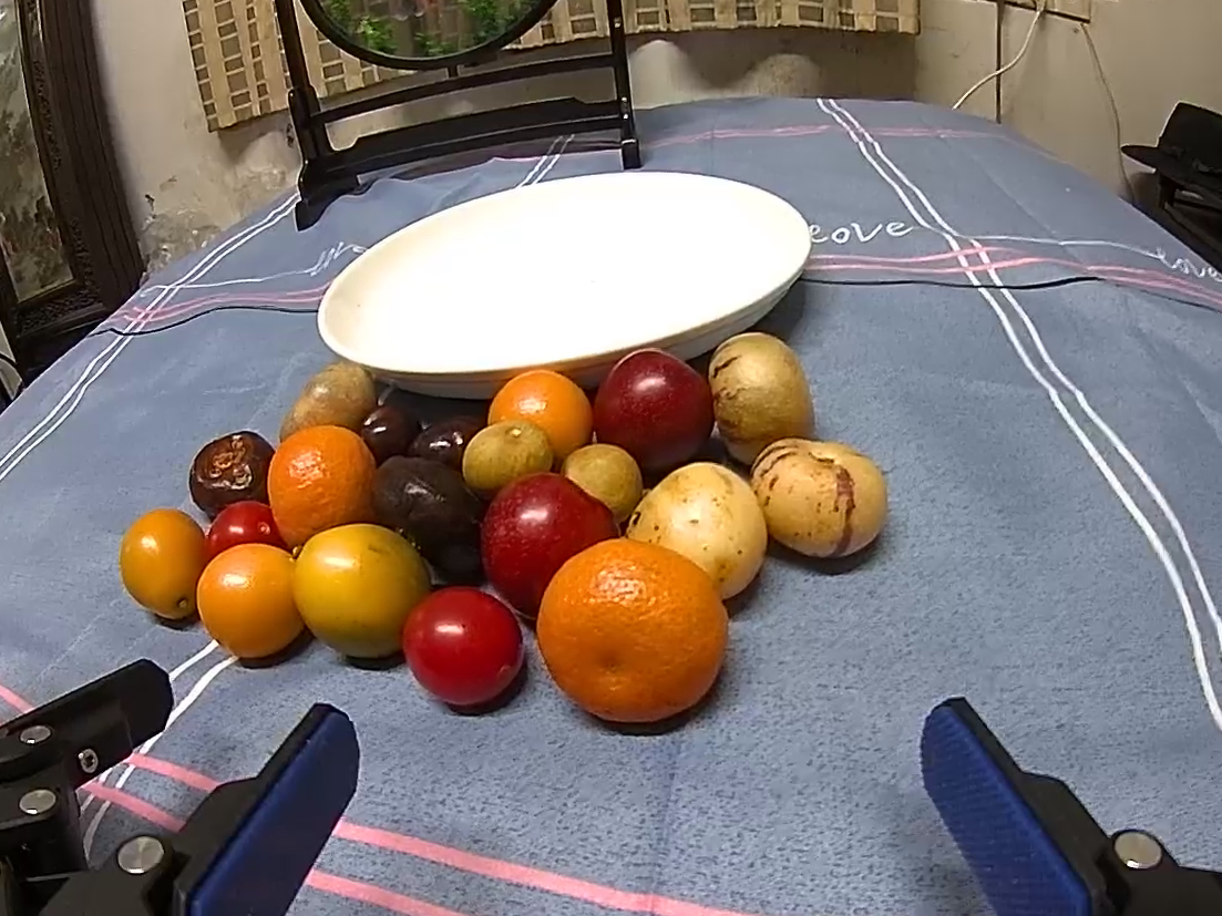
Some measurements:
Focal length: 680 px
Would the large orange at 635,628 have a smaller row number than the small orange at 320,473 in an image array where row 0 is the top? no
To get the large orange at 635,628 sliding away from the small orange at 320,473, which side of it do I hit, left or right, camera view? left
From the camera's view, the space between the small orange at 320,473 and the large orange at 635,628 lies on which side of the small orange at 320,473, left or right? right
Viewing this photo on a small screen that starts at the top and scrolls down, which of the large orange at 635,628 or the small orange at 320,473 comes into view last? the large orange
